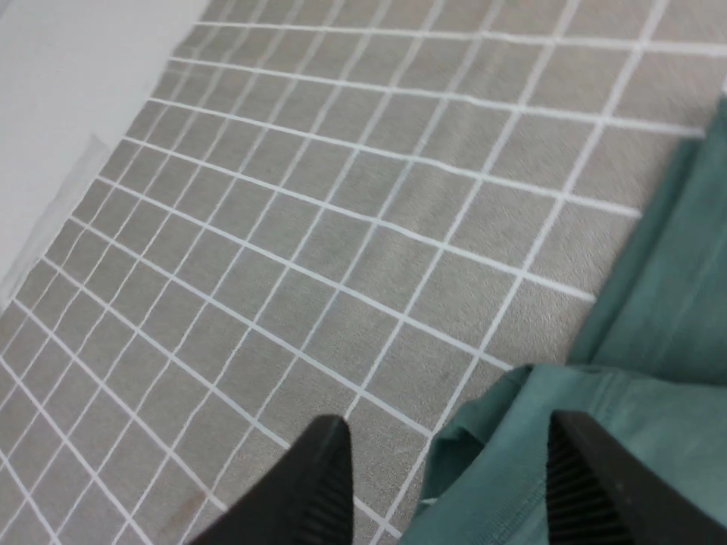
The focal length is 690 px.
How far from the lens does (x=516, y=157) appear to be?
338 millimetres

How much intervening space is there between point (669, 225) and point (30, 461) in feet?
1.432

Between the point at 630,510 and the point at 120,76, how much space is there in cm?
67.2

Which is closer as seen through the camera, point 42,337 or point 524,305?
point 524,305

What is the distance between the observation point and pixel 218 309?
436 mm

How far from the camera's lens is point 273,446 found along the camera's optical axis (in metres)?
0.350

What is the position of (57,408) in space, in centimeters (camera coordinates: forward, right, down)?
(49.6, -21.0, 9.4)

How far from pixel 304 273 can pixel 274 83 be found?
0.621 ft

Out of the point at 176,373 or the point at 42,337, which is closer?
the point at 176,373

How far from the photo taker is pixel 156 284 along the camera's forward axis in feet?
1.623

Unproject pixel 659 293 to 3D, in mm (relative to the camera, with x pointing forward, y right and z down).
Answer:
(254, 113, 8)

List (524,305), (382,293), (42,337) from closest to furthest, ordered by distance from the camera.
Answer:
1. (524,305)
2. (382,293)
3. (42,337)

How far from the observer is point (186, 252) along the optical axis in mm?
491

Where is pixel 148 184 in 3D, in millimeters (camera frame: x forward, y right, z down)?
(573, -172, -71)

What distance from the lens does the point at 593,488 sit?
0.289ft

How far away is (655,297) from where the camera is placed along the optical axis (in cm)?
25.5

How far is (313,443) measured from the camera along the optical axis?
0.338ft

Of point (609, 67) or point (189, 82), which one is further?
point (189, 82)

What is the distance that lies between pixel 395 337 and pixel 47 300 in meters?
0.368

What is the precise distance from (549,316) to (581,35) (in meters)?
0.157

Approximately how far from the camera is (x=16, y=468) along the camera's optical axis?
49.4 cm

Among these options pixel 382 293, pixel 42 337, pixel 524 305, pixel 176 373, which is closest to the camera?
pixel 524 305

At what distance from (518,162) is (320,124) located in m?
0.169
